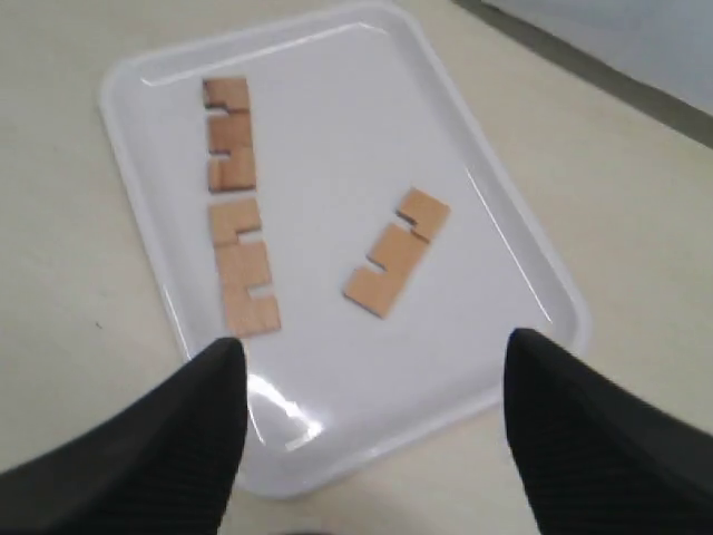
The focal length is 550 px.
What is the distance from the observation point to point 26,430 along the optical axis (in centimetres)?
24.9

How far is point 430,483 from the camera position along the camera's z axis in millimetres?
259

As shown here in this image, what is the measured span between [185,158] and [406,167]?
0.126 metres

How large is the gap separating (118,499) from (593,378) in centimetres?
7.4

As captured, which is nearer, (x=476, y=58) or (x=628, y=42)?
(x=628, y=42)

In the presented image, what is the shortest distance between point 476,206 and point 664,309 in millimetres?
116

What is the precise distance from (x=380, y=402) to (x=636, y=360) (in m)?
0.139

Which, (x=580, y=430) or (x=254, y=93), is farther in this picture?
(x=254, y=93)

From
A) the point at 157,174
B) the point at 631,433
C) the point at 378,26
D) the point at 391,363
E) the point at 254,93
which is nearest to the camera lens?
the point at 631,433

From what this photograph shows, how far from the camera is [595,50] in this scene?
35.0 cm

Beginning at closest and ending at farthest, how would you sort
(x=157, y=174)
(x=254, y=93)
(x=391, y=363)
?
(x=391, y=363)
(x=157, y=174)
(x=254, y=93)

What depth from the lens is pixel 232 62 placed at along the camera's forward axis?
1.114ft

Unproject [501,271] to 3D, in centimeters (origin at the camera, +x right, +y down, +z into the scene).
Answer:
(8.0, 1.4, 30.2)

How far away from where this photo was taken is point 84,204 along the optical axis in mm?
294

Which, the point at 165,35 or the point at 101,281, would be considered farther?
the point at 165,35

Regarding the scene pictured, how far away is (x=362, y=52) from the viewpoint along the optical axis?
1.159 feet

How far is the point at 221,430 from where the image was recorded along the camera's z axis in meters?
0.101

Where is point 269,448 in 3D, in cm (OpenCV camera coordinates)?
(-4.0, 9.4, 25.4)

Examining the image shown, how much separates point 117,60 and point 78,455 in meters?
0.317

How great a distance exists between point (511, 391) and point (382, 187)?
21.1 cm

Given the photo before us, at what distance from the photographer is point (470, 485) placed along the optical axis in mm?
260

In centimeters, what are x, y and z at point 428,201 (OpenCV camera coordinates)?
(4.1, -2.5, 31.0)

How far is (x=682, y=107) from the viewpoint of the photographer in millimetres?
363
